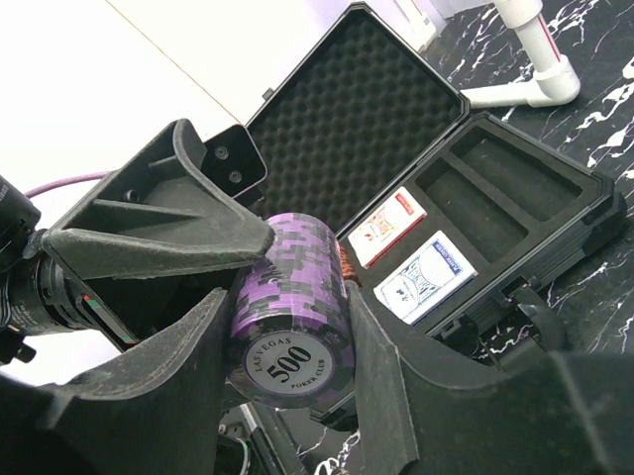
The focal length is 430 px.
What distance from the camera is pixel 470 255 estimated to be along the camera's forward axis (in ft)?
1.271

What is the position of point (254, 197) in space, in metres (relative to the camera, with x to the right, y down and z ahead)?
(-0.043, -0.027, 0.292)

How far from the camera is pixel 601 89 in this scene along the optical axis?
46.0 centimetres

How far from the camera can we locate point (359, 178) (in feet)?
1.869

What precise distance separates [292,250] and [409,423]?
3.33 inches

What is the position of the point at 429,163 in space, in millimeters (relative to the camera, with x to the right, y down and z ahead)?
(131, -86, 510)

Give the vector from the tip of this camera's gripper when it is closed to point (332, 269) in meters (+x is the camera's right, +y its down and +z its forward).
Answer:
(0.020, -0.008, 0.001)

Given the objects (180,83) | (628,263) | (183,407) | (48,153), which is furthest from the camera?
(180,83)

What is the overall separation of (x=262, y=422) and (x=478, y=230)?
1.192ft

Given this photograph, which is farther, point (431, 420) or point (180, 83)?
point (180, 83)

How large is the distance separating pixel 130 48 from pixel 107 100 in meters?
0.081

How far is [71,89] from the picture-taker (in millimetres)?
588

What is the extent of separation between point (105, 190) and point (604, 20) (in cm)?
59.1

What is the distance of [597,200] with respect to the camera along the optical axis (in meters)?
0.334

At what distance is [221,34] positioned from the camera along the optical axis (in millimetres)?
667

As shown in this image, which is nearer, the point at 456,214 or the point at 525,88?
the point at 456,214

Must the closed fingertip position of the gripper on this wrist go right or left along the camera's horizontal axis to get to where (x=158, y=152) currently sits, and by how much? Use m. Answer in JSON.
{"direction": "left", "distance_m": 0.059}

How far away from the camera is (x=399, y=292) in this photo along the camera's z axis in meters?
0.418

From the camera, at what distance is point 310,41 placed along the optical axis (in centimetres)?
73.3

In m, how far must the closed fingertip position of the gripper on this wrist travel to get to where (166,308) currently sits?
0.074

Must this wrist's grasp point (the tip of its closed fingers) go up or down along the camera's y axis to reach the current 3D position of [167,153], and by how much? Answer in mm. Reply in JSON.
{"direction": "up", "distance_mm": 60}

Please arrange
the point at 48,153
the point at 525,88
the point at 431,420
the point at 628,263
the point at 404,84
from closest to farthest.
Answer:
the point at 431,420 → the point at 628,263 → the point at 525,88 → the point at 404,84 → the point at 48,153

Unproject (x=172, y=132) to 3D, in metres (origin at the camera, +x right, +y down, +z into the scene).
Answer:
(-0.071, -0.052, 0.208)

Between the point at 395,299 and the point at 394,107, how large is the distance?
0.262m

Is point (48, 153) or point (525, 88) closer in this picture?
point (525, 88)

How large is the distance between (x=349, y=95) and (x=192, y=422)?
531mm

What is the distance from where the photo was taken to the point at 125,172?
0.587 feet
